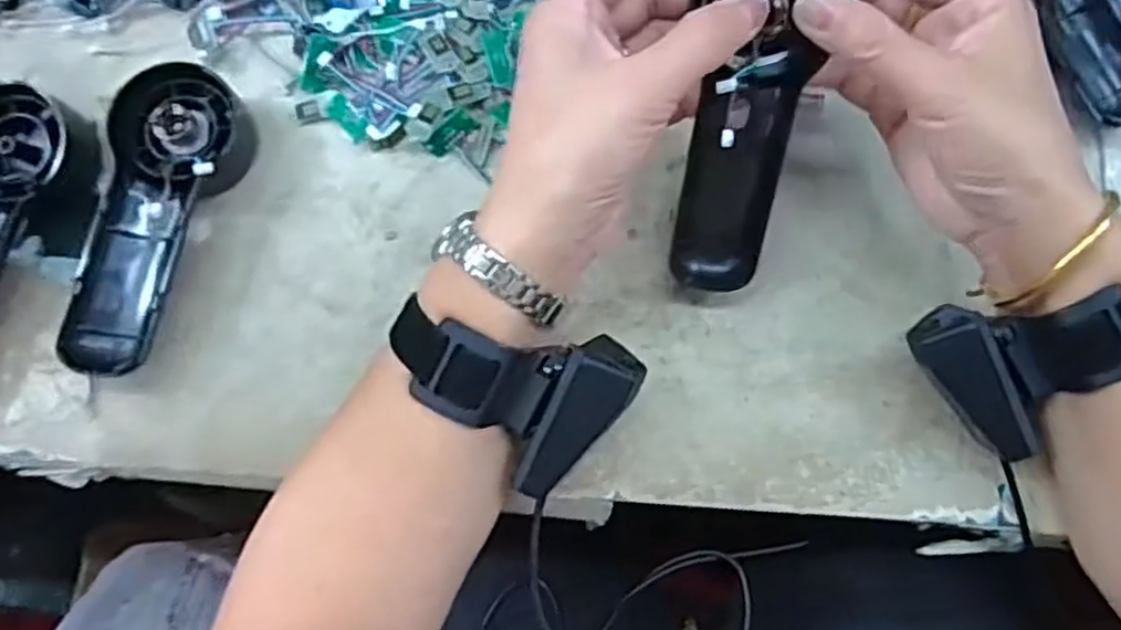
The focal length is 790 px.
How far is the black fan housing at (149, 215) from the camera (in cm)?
38.0
